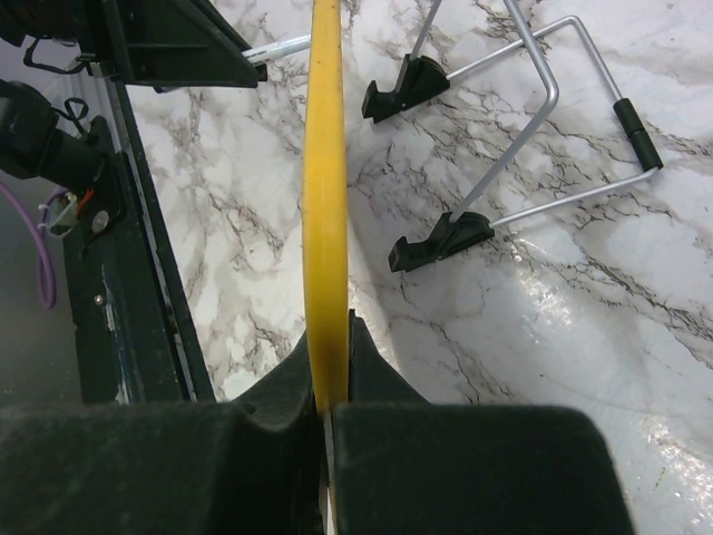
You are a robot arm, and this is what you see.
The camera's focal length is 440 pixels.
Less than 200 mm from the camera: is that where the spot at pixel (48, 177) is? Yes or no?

No

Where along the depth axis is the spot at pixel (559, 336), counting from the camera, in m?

It's roughly 0.268 m from the lens.

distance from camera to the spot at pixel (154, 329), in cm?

Roughly 43.1 cm from the viewpoint.

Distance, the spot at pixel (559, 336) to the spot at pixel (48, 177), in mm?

Just about 572 mm.

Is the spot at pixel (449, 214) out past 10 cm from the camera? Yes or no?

Yes

